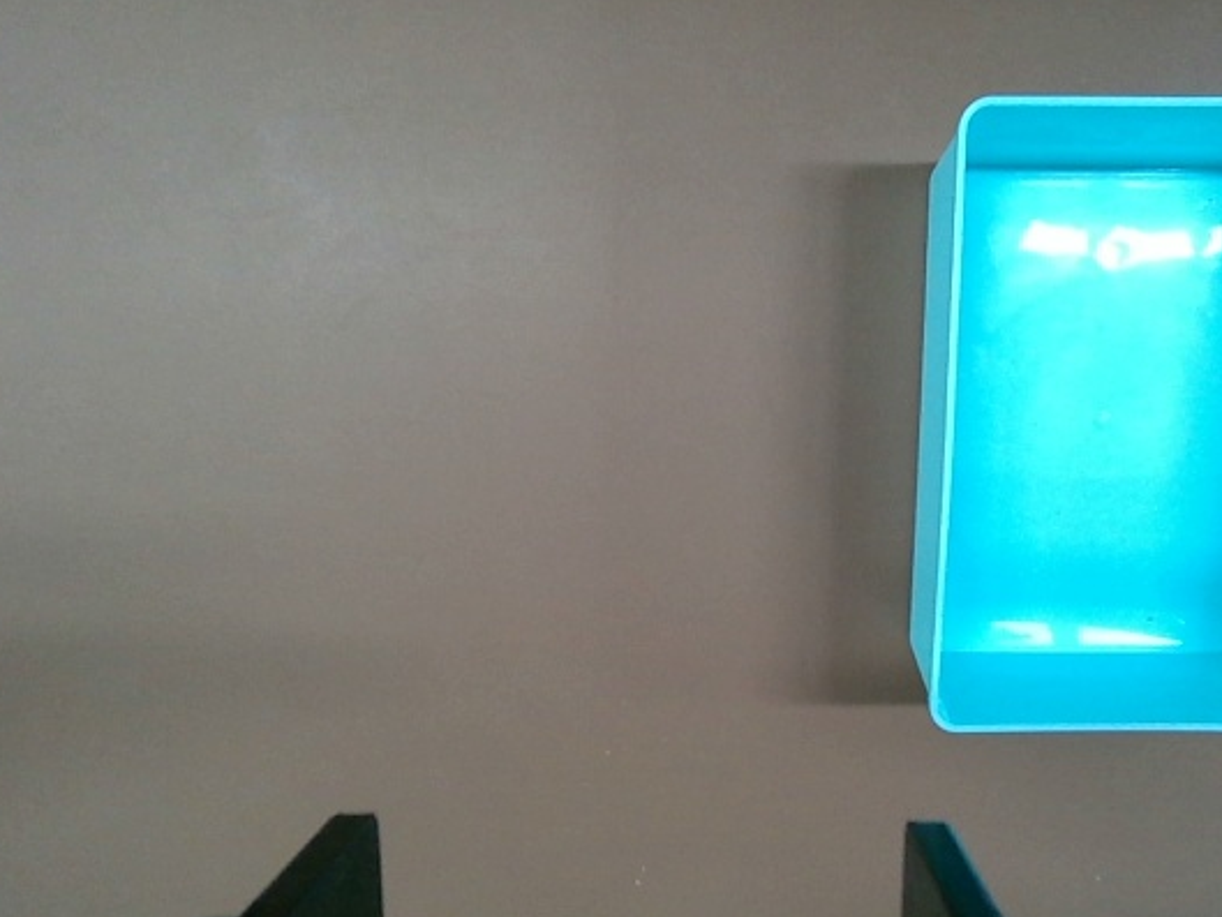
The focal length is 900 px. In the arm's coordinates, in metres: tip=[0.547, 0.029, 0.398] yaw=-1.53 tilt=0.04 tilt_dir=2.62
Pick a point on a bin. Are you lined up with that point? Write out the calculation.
Bin: pixel (945, 416)
Going straight down, the gripper lands at: (701, 512)
Gap right in the picture ≈ 0.128 m
Gap up in the picture ≈ 0.063 m
Picture right, in the arm's axes = (cos(yaw), sin(yaw)) = (cos(-1.53), sin(-1.53)) = (0.041, -0.999)
Picture up, in the arm's axes = (-sin(yaw), cos(yaw)) = (0.999, 0.041)
Move = gap right · picture right + gap up · picture up = 0.128 · (0.041, -0.999) + 0.063 · (0.999, 0.041) = (0.068, -0.125) m
Goal = tip + move = (0.547, 0.029) + (0.068, -0.125) = (0.615, -0.096) m
Distance to move = √(0.068² + (-0.125)²) = 0.142 m
Lined up (within 0.02 m)? 0.142 ≥ 0.02, so no
